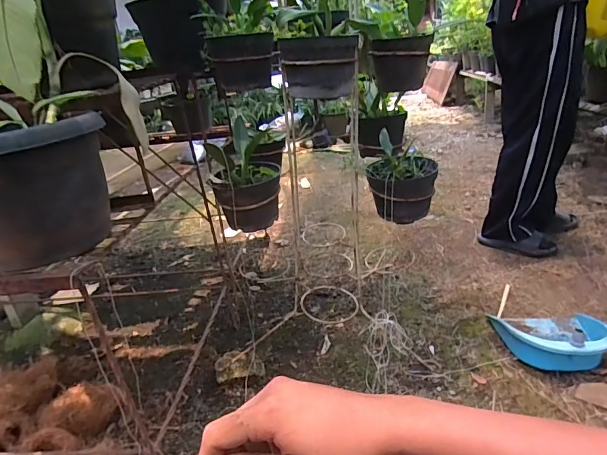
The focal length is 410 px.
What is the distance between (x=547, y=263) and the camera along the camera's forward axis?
138.6cm

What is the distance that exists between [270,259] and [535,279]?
3.030 feet

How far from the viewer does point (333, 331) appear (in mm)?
1158

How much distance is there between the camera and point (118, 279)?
62.28 inches

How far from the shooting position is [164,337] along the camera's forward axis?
1209 millimetres

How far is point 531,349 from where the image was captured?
95.9 centimetres

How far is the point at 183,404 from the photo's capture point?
96.9 cm

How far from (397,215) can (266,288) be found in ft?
2.278

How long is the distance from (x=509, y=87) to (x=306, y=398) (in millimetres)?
1409

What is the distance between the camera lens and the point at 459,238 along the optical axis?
5.198 feet

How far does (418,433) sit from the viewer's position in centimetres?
27.0

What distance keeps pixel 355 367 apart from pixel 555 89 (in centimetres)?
103.8

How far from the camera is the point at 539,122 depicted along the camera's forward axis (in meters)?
1.278

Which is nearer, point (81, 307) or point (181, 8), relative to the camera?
point (181, 8)

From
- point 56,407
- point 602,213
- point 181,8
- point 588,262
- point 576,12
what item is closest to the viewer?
point 56,407

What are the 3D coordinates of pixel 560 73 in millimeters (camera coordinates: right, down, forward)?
(794, -474, 1213)

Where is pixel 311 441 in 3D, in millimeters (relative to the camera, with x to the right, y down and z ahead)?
(6, 141, 269)

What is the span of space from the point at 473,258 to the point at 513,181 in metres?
0.304

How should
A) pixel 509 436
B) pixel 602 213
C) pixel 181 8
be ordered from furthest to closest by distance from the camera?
1. pixel 602 213
2. pixel 181 8
3. pixel 509 436

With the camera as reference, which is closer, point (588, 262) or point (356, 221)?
point (588, 262)

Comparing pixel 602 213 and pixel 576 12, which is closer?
pixel 576 12

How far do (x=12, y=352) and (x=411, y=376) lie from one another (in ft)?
3.658

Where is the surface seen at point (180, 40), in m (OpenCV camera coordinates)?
(-0.311, -0.478, 1.060)
